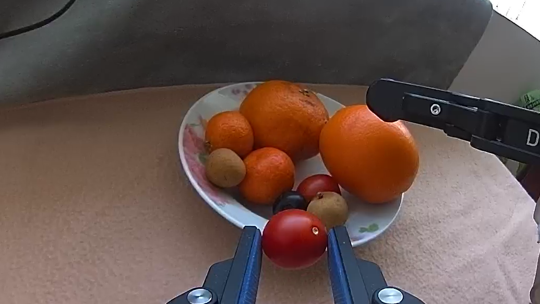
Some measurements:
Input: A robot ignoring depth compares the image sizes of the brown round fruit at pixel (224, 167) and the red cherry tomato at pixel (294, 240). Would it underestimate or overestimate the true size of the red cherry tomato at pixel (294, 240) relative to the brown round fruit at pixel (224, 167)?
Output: Overestimate.
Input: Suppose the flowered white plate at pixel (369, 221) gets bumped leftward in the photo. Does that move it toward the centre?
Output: Yes.
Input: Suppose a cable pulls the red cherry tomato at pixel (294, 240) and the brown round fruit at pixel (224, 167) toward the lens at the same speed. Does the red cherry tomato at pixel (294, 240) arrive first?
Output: Yes.
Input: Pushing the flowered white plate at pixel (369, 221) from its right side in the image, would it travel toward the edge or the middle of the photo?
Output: The middle.
